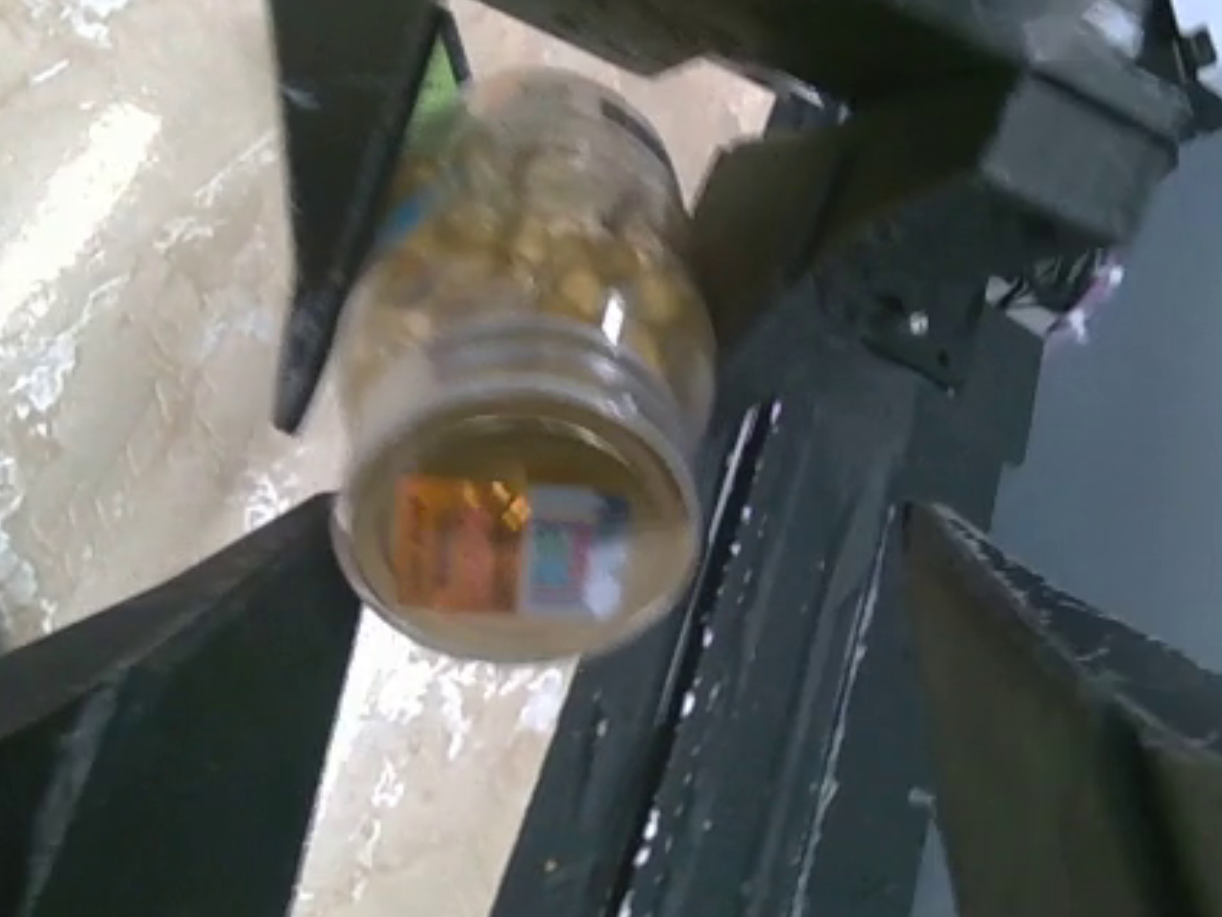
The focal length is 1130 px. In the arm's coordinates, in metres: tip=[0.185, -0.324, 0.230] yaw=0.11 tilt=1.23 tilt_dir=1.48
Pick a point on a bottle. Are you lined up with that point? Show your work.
Bottle: pixel (528, 344)
Going straight down, the gripper lands at: (304, 630)
Gap right in the image ~ -0.026 m (as if seen from straight overhead; perspective puts the point's pixel right of the landing spot)
Gap up in the image ~ 0.012 m
Image right, in the arm's axes = (cos(yaw), sin(yaw)) = (cos(0.11), sin(0.11)) = (0.994, 0.110)
Image up, in the arm's axes = (-sin(yaw), cos(yaw)) = (-0.110, 0.994)
Move = gap right * image right + gap up * image up = -0.026 * (0.994, 0.110) + 0.012 * (-0.110, 0.994) = (-0.027, 0.009) m
Goal = tip + move = (0.185, -0.324) + (-0.027, 0.009) = (0.158, -0.315) m
Distance to move = sqrt((-0.027)**2 + 0.009**2) = 0.028 m
Lined up (within 0.02 m)? 0.028 >= 0.02, so no
